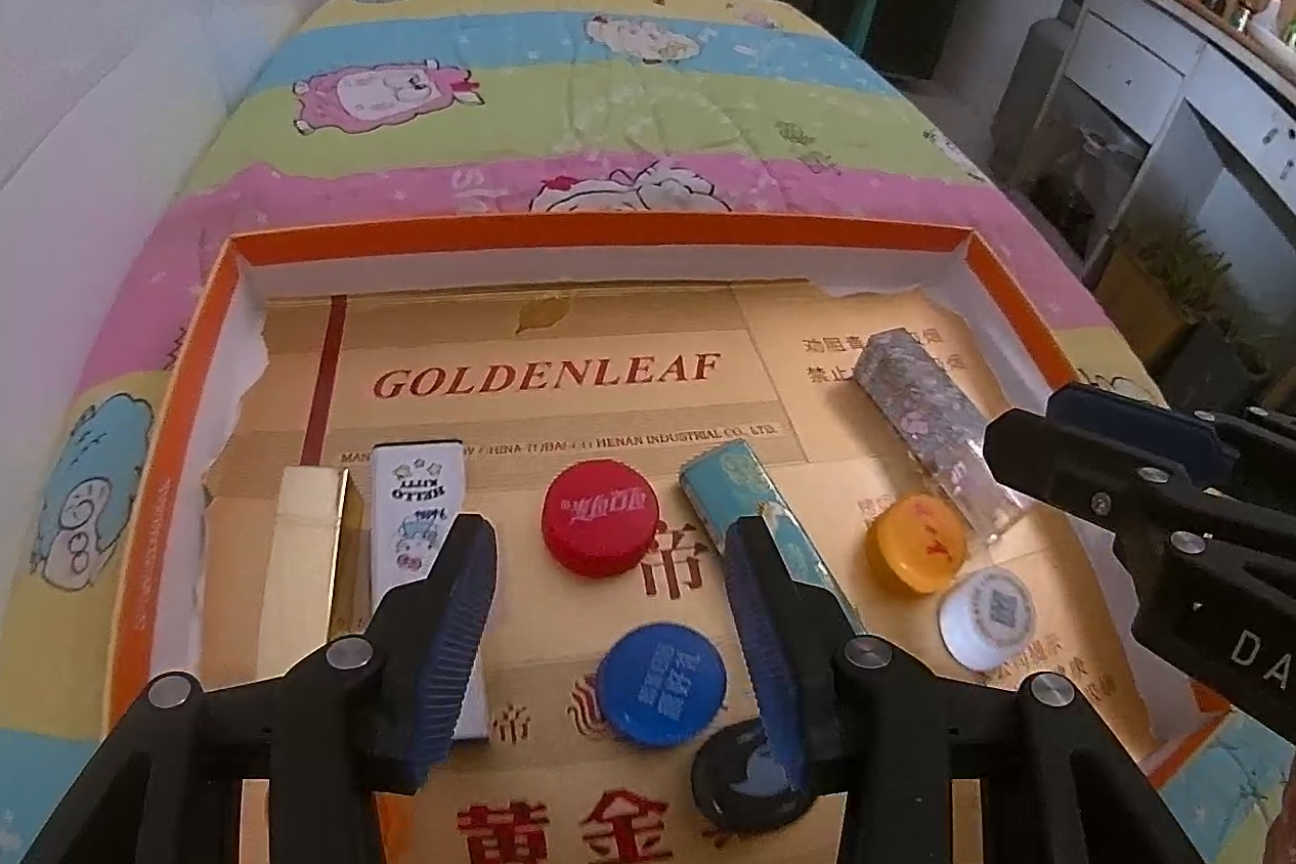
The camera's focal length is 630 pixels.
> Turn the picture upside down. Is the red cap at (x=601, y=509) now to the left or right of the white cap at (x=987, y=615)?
right
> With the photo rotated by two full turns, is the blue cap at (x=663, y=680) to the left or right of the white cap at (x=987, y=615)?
left
